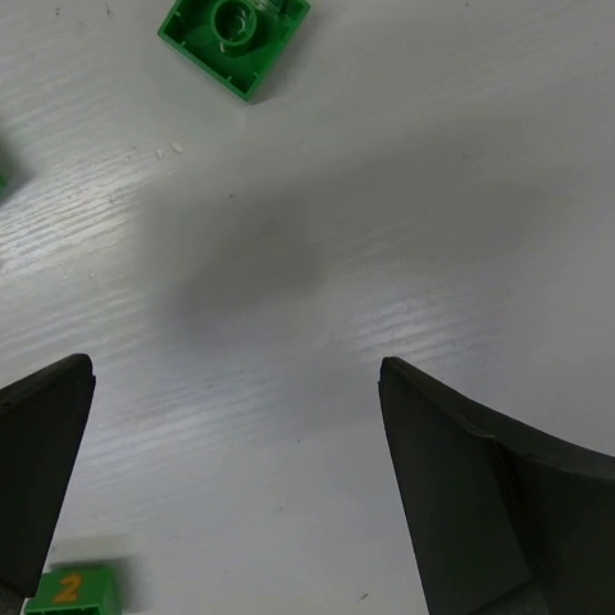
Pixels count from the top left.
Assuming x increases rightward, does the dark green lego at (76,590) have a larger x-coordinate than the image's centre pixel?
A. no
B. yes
A
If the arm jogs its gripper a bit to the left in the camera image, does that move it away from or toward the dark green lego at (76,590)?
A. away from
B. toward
B
